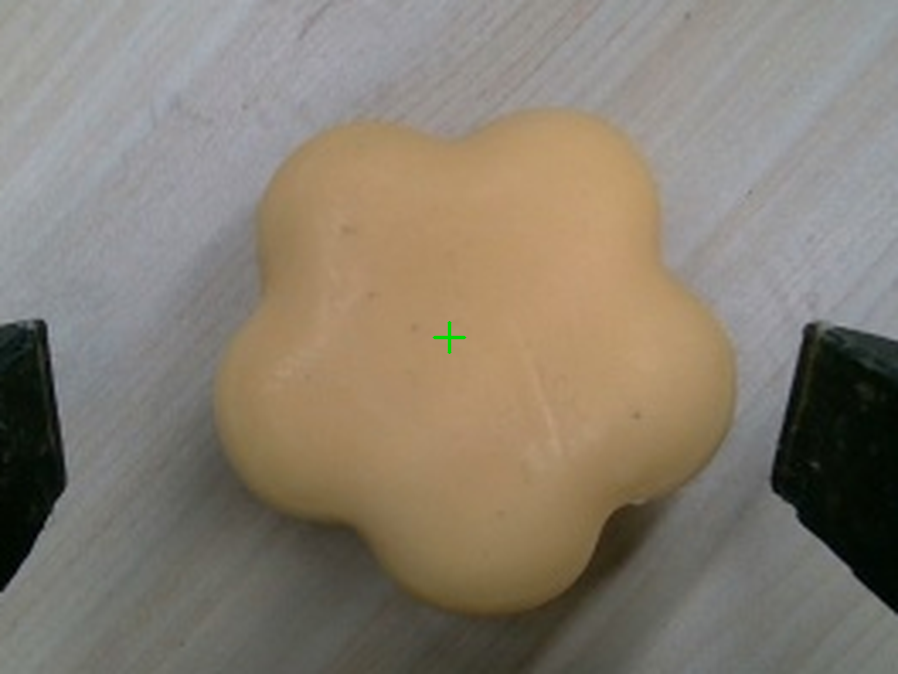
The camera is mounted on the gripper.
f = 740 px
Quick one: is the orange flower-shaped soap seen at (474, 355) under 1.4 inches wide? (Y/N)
N
